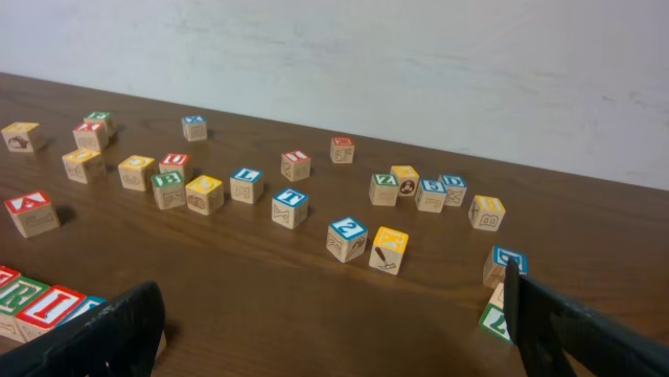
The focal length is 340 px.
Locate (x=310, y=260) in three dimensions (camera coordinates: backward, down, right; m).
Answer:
(-0.340, 0.073, -0.020)

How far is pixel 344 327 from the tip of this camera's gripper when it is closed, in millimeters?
203

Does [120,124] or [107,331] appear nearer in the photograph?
[107,331]

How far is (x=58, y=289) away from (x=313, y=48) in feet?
1.54

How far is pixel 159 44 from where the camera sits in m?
0.61

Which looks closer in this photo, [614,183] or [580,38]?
[580,38]

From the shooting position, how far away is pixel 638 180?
561 mm

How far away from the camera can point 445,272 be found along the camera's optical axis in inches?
13.63

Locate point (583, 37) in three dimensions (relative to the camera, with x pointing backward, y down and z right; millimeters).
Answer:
(-478, -213, 360)

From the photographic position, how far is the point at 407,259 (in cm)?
35.7

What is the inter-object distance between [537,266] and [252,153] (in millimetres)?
402

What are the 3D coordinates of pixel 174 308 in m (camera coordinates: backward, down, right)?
(-0.277, 0.100, -0.129)

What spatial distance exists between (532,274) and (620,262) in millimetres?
127

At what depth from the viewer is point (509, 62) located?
0.51 meters

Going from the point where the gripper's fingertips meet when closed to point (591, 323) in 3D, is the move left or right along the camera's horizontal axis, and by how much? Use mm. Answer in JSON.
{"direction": "right", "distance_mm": 53}

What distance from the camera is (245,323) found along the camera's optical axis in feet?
0.90

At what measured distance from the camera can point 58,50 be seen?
661 mm

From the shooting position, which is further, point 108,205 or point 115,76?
point 115,76

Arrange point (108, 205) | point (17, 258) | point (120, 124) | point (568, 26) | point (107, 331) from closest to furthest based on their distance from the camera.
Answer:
point (107, 331) → point (17, 258) → point (108, 205) → point (568, 26) → point (120, 124)

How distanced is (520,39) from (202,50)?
520 millimetres

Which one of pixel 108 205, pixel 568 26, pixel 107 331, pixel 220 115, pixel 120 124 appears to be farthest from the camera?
pixel 220 115

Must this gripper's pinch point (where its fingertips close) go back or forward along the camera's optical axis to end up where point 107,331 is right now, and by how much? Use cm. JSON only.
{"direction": "back", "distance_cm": 2.5}

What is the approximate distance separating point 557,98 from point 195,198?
545 mm

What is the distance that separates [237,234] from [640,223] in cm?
53.9

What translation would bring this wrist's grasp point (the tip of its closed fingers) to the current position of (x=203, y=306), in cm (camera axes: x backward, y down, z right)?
(-18.7, 6.5, -10.7)

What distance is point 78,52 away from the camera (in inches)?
25.77

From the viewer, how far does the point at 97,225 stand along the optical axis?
0.35 metres
